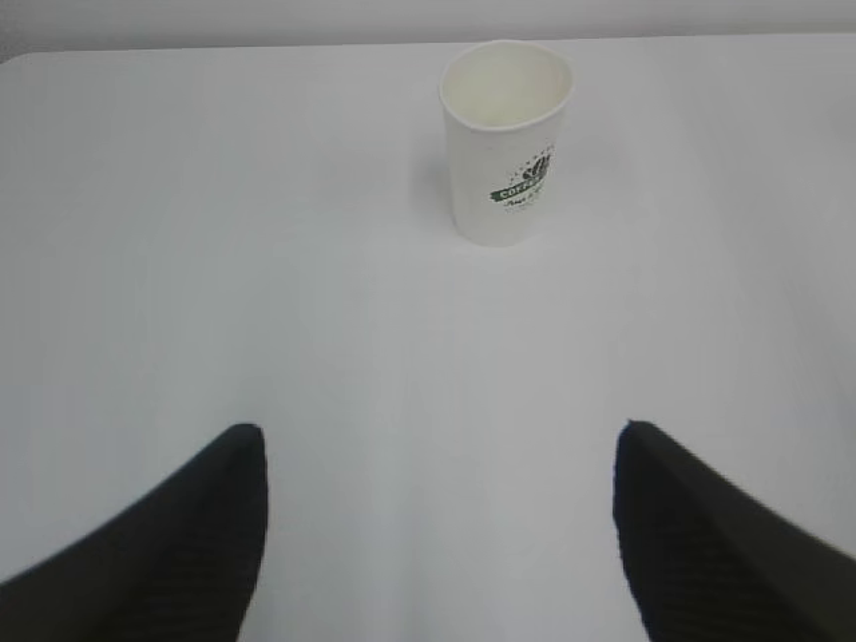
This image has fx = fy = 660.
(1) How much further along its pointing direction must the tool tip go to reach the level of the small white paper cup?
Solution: Around 28.5 centimetres.
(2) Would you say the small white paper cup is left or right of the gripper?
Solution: Right.
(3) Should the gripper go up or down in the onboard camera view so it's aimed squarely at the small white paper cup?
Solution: Up.
